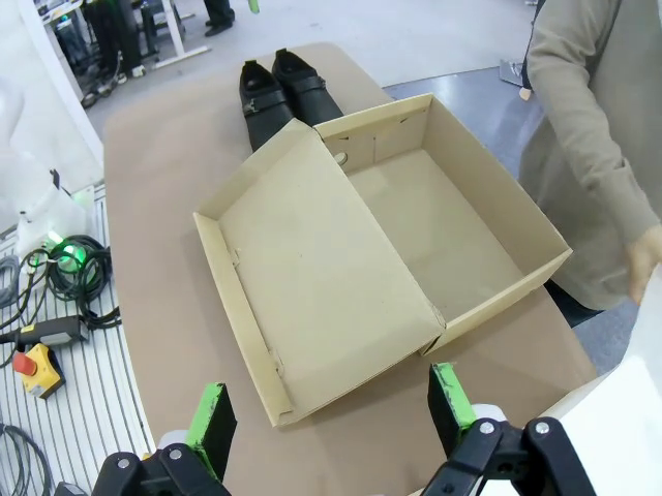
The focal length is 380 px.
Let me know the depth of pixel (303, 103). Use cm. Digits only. 64.6
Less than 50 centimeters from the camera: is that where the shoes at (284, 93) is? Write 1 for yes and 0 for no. 0
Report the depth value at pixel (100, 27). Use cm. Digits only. 185.1
